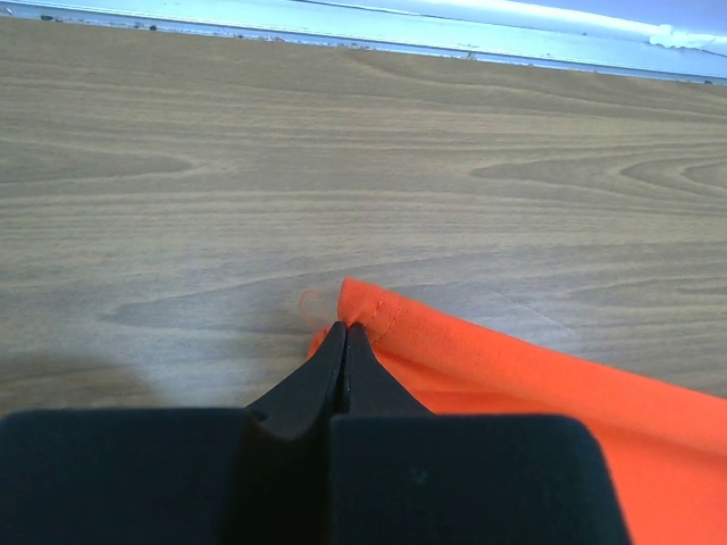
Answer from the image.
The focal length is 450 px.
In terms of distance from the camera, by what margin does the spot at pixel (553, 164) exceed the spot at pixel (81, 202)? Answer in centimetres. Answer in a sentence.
How much farther the spot at pixel (553, 164) is than the spot at pixel (81, 202) from the camera: 5.6 cm.
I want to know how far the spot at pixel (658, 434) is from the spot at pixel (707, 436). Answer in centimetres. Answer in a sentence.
Measured point to point, the spot at pixel (658, 434) and the spot at pixel (707, 436) are 2.9 cm apart.
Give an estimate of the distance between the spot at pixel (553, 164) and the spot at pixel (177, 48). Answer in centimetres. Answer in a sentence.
Taking depth into account, the spot at pixel (553, 164) and the spot at pixel (177, 48) are 21.7 cm apart.
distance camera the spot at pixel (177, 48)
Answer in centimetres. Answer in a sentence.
The estimated depth of the spot at pixel (177, 48) from the camera is 22.7 cm.
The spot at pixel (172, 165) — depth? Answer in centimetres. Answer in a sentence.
The depth of the spot at pixel (172, 165) is 21.6 cm.
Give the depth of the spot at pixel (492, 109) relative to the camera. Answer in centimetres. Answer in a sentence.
The range from the camera to the spot at pixel (492, 109) is 25.9 cm.
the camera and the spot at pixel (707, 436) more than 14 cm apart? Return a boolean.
true
